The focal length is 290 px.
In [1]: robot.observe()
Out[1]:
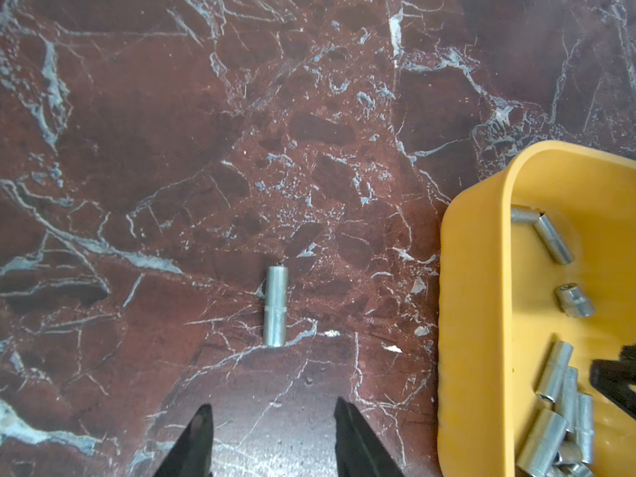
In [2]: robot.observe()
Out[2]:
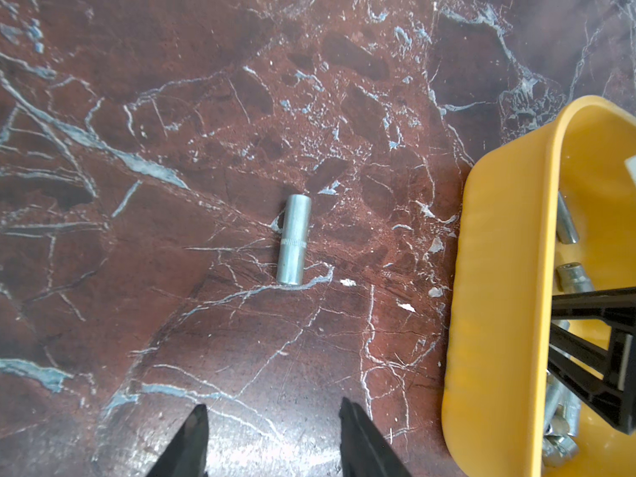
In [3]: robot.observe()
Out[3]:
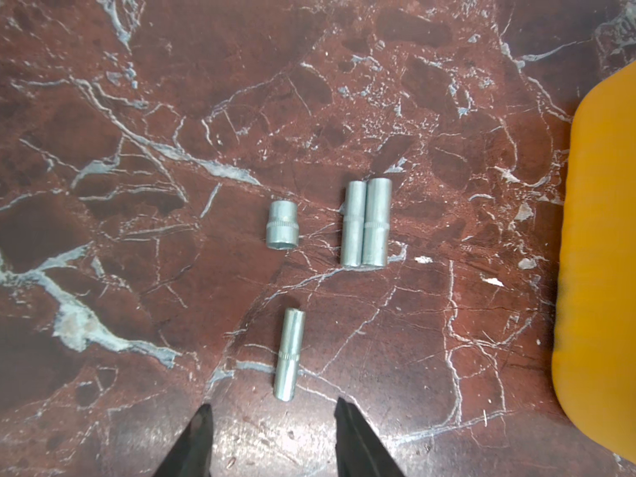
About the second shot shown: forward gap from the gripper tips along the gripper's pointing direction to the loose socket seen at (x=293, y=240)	8.3 cm
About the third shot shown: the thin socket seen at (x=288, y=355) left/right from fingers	0.7 cm to the right
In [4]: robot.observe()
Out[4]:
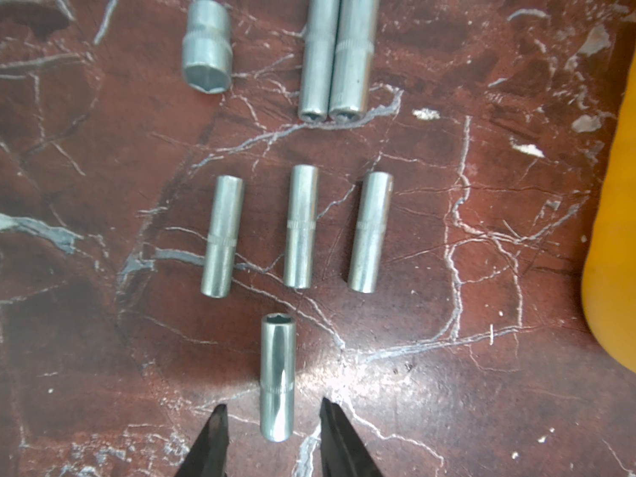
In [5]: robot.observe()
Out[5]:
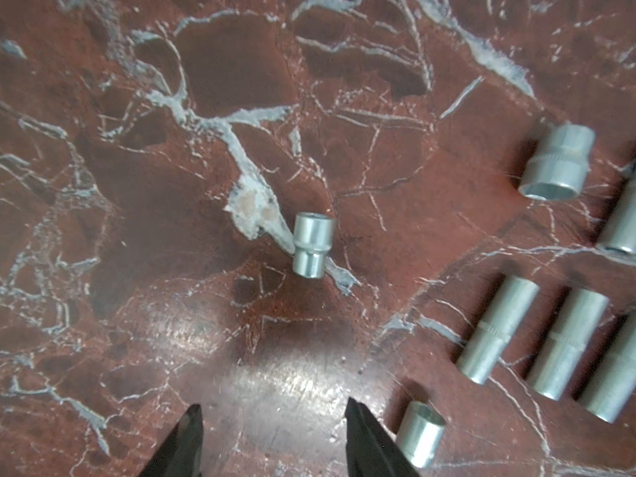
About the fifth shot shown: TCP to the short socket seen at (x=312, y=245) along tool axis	3.9 cm
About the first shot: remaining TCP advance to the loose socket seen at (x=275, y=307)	8.7 cm
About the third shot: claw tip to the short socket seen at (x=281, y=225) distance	8.6 cm
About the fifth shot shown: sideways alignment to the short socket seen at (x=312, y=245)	1.4 cm to the right
